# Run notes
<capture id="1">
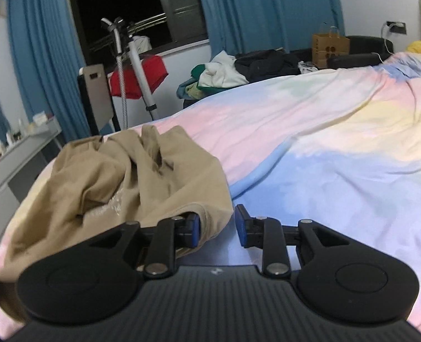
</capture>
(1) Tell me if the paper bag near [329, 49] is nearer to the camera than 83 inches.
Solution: Yep.
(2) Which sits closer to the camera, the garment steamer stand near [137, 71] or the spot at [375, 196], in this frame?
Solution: The spot at [375, 196] is closer.
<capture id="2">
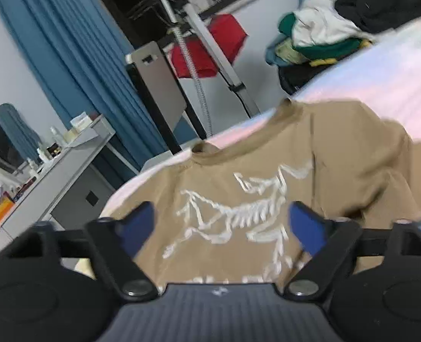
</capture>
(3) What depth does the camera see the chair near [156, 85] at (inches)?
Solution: That's 44.0 inches.
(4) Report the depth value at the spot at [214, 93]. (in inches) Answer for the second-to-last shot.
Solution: I'd estimate 43.4 inches.
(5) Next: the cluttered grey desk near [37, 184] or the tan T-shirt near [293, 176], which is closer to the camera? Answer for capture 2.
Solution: It's the tan T-shirt.
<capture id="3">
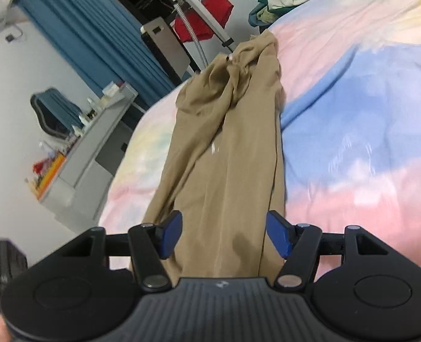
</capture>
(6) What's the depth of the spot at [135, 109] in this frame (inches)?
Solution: I'd estimate 82.6 inches.
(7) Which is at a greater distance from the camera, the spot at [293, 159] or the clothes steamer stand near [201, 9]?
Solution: I think the clothes steamer stand near [201, 9].
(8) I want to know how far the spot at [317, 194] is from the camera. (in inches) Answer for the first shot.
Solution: Depth: 8.2 inches.
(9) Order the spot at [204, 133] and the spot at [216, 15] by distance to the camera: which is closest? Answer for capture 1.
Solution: It's the spot at [204, 133].
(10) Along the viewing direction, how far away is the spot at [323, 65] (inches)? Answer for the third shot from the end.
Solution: The spot at [323, 65] sits about 44.6 inches away.
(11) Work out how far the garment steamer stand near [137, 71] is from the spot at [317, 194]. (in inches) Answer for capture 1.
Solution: Somewhere around 43.0 inches.
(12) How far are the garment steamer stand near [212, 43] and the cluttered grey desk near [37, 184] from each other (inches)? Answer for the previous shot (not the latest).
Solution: Roughly 44.4 inches.
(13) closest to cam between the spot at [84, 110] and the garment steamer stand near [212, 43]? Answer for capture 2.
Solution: Going with the garment steamer stand near [212, 43].
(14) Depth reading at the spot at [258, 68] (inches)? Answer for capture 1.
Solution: I'd estimate 39.1 inches.
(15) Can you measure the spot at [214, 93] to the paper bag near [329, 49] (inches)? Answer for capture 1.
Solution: Roughly 35.0 inches.
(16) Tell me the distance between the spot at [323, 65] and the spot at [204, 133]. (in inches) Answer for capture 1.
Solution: Looks like 50.2 inches.
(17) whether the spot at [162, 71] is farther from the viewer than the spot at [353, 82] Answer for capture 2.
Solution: Yep.
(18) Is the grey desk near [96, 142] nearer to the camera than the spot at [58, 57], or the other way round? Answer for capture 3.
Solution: The grey desk near [96, 142] is nearer.
